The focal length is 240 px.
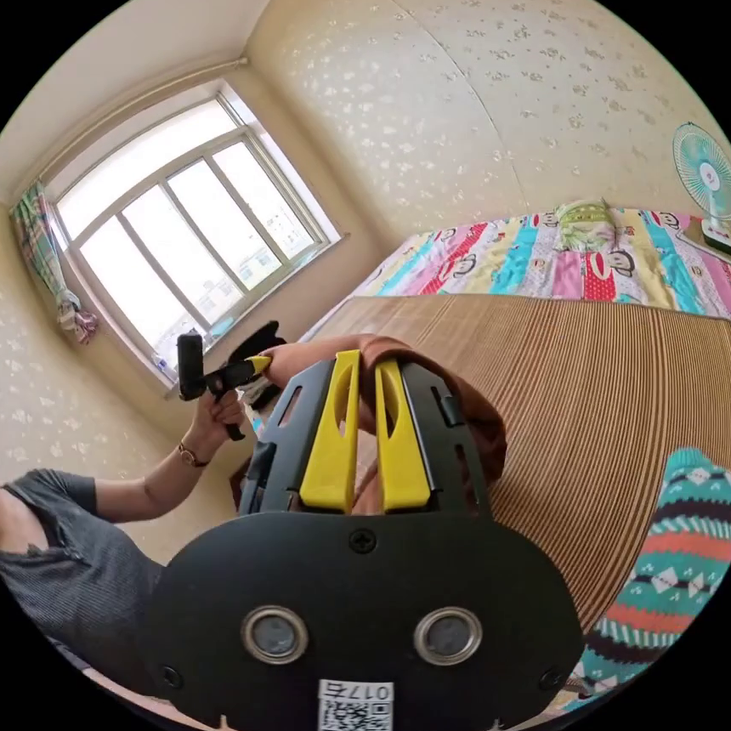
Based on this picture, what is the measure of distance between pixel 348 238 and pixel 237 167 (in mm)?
1251

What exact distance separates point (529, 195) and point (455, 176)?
478mm

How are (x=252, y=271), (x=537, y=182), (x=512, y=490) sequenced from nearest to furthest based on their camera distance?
1. (x=512, y=490)
2. (x=537, y=182)
3. (x=252, y=271)

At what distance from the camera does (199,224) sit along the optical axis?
1.426m

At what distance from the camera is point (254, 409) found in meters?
1.072

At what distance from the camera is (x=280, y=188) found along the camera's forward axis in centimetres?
172.2

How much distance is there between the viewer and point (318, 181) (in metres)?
1.696

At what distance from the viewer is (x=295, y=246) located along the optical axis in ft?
6.330

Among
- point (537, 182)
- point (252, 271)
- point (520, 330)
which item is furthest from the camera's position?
point (252, 271)

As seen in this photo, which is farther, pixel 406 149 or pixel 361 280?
pixel 361 280

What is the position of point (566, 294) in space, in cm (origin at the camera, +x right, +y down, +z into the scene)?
(64.5, -22.2, 57.9)

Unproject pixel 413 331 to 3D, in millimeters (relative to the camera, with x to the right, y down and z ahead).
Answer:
(185, -132, 896)

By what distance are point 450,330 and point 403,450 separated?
2.542 ft

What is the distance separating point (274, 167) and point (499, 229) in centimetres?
196.3

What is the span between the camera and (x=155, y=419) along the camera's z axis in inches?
53.15

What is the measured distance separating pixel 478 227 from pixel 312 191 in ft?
4.575

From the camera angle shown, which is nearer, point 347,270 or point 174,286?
point 174,286

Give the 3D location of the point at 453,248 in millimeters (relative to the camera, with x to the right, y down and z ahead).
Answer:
(511, -672, 1222)

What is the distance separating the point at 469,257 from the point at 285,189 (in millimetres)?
1783

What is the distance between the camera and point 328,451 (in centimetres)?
7.1

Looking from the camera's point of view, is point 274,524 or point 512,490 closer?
point 274,524

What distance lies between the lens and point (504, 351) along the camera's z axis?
0.596 metres

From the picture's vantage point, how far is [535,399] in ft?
1.509
